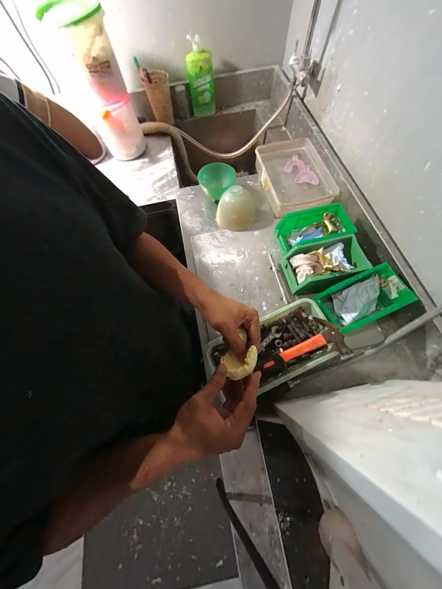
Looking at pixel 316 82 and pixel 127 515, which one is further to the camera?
pixel 127 515

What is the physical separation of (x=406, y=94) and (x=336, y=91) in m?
0.23

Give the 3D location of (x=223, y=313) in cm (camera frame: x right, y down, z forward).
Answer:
(0.5, 3.1, 31.6)

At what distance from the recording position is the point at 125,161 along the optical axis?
29.70 inches

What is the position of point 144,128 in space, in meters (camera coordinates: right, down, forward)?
(-0.312, -0.680, 0.798)

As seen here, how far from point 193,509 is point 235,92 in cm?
205.9

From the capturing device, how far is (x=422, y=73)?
0.38 meters

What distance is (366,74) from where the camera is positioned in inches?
18.00

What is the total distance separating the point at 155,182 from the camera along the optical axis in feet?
2.39

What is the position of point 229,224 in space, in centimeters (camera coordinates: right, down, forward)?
(2.6, -21.7, 60.2)

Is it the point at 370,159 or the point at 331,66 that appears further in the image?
the point at 331,66

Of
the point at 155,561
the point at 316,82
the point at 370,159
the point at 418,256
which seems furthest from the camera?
the point at 155,561

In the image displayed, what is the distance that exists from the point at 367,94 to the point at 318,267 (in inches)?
16.24

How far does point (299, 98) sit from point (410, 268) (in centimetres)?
73.5

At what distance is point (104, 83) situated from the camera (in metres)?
0.58

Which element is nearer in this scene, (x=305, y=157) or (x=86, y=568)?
(x=305, y=157)

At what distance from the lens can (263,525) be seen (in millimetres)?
371

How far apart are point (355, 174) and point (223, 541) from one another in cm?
168.3

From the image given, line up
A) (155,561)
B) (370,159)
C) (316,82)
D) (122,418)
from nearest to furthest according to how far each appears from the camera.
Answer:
(122,418) < (370,159) < (316,82) < (155,561)

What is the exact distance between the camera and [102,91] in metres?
0.60

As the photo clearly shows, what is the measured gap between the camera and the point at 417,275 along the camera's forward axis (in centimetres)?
41.9

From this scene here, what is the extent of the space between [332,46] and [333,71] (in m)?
0.07

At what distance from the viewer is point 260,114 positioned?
0.85 m
